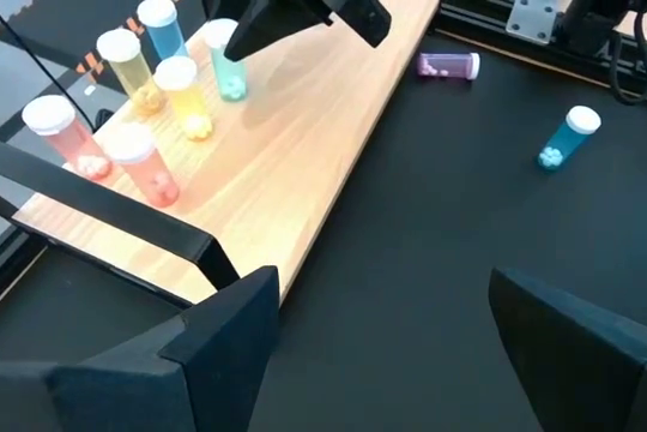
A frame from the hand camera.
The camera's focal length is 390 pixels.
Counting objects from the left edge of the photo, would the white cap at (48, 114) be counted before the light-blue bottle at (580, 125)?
Yes.
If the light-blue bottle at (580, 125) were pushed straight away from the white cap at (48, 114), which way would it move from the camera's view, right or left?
Right.
